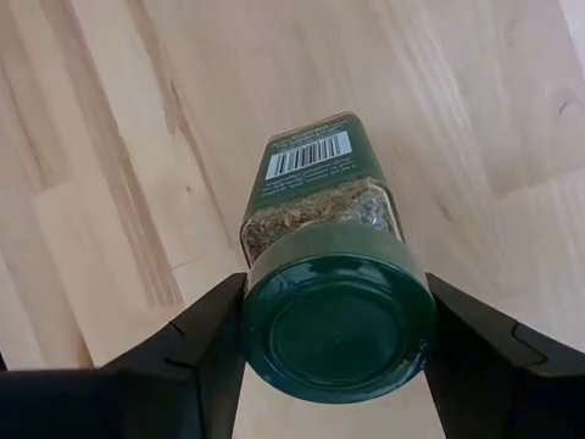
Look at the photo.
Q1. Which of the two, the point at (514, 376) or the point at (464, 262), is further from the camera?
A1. The point at (464, 262)

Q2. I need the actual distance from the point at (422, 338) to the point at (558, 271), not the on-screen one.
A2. 13.5 centimetres

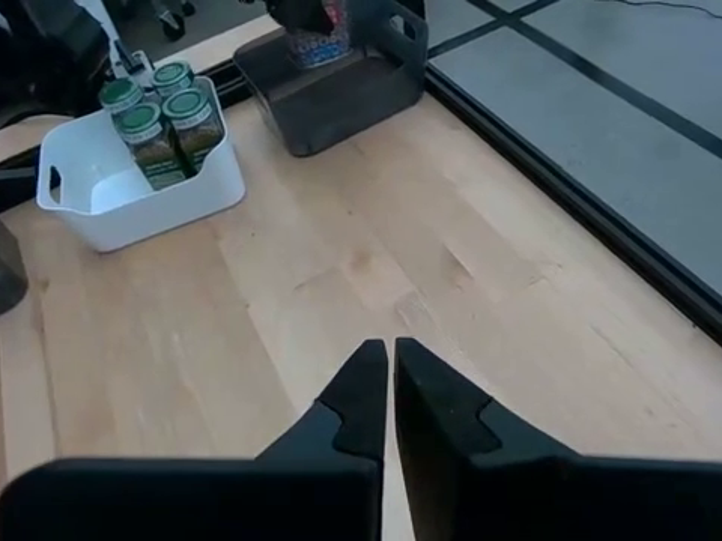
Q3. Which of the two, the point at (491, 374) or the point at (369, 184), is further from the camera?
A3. The point at (369, 184)

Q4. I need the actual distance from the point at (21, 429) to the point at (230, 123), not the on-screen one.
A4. 40.5 centimetres

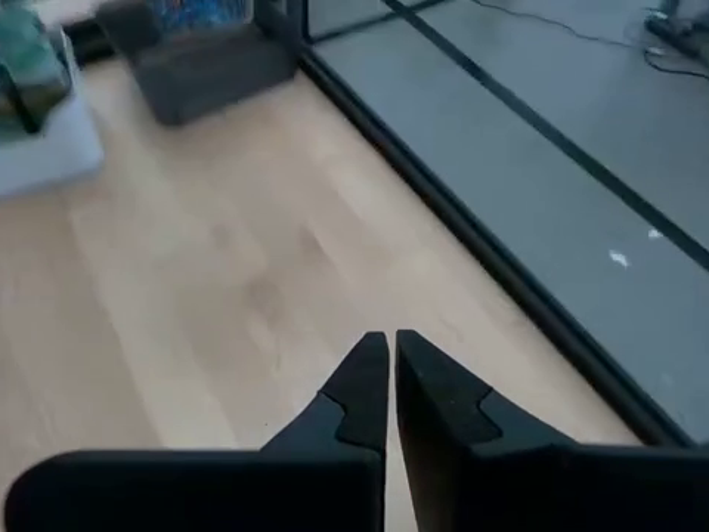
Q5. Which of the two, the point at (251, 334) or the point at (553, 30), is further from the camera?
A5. The point at (553, 30)

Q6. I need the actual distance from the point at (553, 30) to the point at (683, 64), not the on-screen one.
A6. 54.5 centimetres

